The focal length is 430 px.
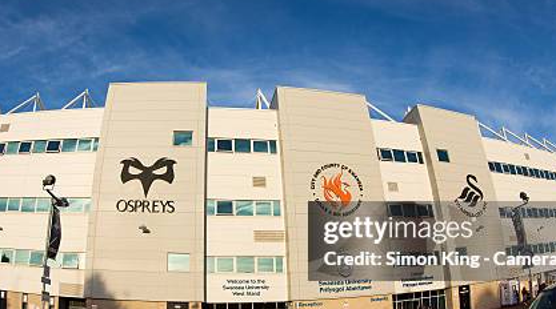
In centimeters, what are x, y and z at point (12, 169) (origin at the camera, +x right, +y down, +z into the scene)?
(-2304, 132, 3541)

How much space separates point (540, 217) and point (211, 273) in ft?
138

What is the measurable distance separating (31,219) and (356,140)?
28.2 metres

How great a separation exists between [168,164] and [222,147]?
463 centimetres

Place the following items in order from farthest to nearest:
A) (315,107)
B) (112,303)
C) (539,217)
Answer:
(539,217), (315,107), (112,303)

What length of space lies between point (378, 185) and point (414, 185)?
491 cm

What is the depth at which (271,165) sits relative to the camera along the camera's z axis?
35.1m

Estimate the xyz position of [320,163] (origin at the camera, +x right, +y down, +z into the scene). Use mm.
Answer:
(3387, 725, 35679)

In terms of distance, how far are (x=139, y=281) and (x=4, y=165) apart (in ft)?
55.6

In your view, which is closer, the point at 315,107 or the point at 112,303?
the point at 112,303

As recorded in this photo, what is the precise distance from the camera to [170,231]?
31641 millimetres

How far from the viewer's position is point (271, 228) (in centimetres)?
3345

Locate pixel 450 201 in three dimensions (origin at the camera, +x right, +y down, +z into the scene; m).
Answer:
(15.65, 4.38, 41.40)

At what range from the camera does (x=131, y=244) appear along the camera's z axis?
1233 inches

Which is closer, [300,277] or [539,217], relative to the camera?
[300,277]

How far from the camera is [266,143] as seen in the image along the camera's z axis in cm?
3599

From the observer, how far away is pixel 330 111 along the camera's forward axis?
38029 mm

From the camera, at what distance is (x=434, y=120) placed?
44.2 m

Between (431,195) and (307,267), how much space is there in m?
15.1

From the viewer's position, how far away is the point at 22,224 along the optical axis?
111 ft

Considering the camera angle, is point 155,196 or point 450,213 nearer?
point 155,196

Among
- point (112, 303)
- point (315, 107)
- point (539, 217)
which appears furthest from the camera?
point (539, 217)

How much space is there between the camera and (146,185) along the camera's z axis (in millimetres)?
32485
